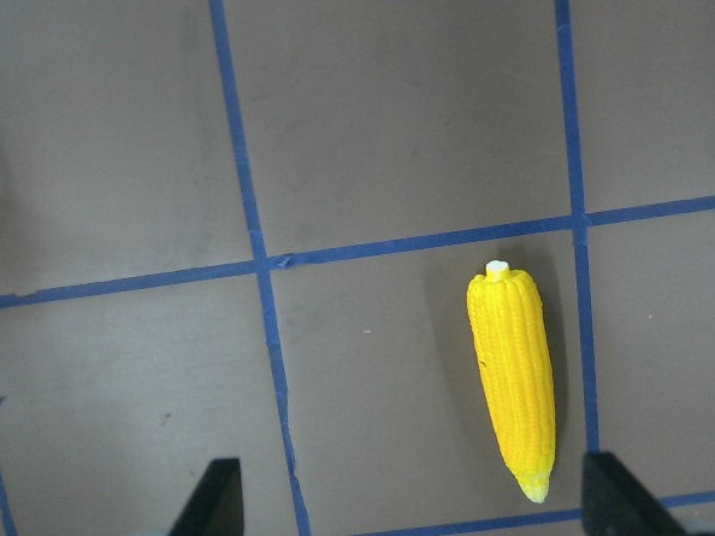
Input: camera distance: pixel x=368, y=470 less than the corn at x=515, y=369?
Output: Nope.
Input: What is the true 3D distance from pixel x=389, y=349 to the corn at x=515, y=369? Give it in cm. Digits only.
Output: 9.7
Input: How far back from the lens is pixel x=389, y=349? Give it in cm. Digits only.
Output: 42.7
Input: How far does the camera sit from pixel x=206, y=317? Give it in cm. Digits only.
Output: 42.6
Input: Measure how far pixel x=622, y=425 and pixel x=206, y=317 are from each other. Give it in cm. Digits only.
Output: 33.3
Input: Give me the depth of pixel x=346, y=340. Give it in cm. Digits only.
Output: 42.6
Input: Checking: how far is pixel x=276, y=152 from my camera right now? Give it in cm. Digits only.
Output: 40.1
